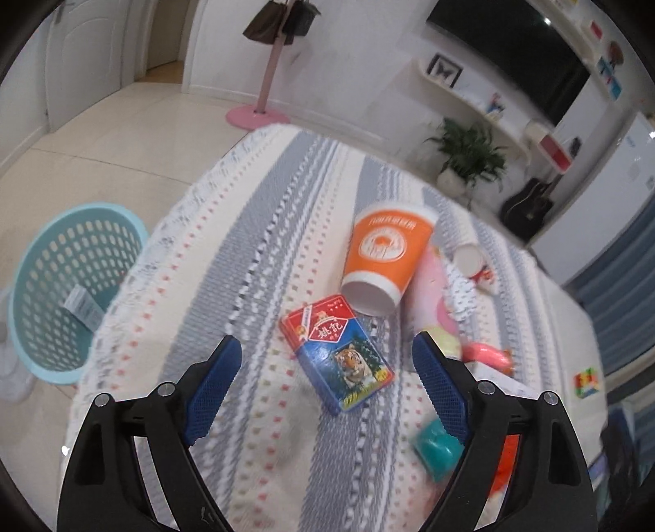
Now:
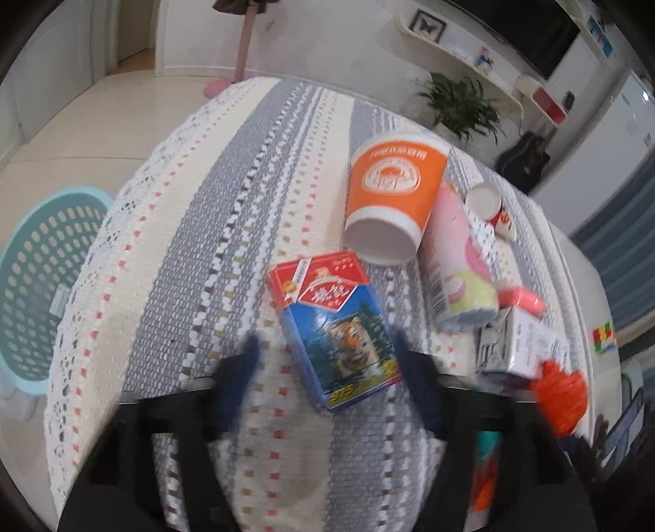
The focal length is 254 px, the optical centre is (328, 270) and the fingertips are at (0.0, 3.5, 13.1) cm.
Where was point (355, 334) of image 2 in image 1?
[352, 356]
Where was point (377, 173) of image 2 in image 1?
[372, 241]
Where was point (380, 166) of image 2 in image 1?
[375, 234]
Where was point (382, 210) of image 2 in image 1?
[371, 275]
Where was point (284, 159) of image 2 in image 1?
[298, 216]
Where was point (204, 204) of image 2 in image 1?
[231, 251]
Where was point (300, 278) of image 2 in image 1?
[307, 321]
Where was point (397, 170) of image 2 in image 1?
[388, 239]
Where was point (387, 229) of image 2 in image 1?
[374, 291]
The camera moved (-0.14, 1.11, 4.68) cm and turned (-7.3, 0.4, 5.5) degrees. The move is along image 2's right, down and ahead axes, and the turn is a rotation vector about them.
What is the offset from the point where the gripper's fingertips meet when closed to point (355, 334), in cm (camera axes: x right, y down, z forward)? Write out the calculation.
Match in image 1: (352, 356)
Lens distortion: too large to triangulate
Estimated depth: about 13.0 cm
Right of the camera = (x - centre x) * depth / focal length = (355 - 328) * 13.0 / 254 = 1.4 cm
Down from the camera = (y - centre y) * depth / focal length = (334 - 270) * 13.0 / 254 = 3.3 cm
From the fingertips = (right, down, depth) - fingertips = (1.4, 3.3, 13.0) - (0.0, 3.5, 13.1) = (1.4, -0.2, -0.1) cm
Would closing now pinch that exact spot? yes
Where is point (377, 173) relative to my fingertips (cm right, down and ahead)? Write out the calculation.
Match in image 1: (372, 241)
Lens distortion: too large to triangulate
Estimated depth: about 16.7 cm
Right of the camera: about 3.5 cm
Down from the camera: about -6.9 cm
From the fingertips = (right, down, depth) - fingertips = (3.5, -6.9, 16.7) - (0.0, 3.5, 13.1) = (3.5, -10.4, 3.6) cm
Would closing now pinch that exact spot? no
